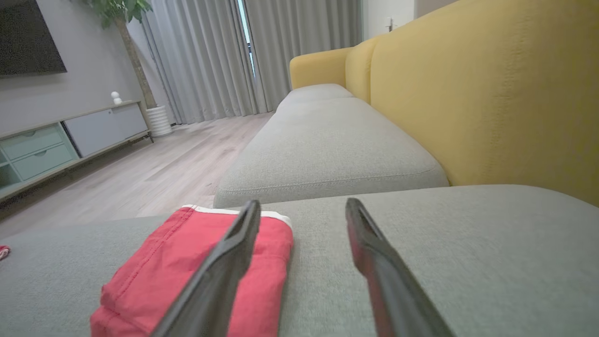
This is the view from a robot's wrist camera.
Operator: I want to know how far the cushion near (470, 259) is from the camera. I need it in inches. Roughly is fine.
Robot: About 8in
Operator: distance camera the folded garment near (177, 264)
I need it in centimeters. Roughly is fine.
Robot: About 21cm
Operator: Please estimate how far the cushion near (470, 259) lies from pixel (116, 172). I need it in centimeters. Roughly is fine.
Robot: About 242cm
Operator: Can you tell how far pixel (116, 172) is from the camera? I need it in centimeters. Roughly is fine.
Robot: About 193cm
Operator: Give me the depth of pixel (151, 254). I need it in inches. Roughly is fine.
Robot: About 9in
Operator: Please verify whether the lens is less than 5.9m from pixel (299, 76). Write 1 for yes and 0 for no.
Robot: 1
